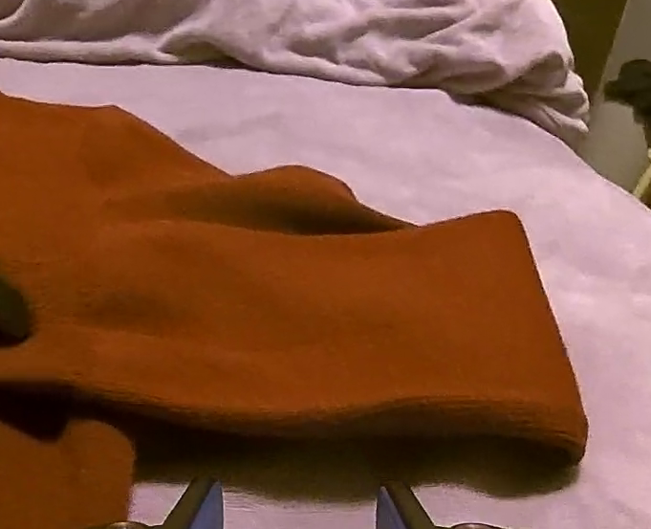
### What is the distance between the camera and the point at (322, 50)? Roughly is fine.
It's roughly 71 centimeters from the lens.

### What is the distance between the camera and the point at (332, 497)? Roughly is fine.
It's roughly 18 centimeters from the lens.

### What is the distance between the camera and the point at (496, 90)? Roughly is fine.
It's roughly 76 centimeters from the lens.

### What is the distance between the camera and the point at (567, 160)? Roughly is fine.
It's roughly 65 centimeters from the lens.

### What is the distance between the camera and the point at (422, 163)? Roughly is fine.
It's roughly 51 centimeters from the lens.

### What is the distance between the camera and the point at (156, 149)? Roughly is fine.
It's roughly 39 centimeters from the lens.

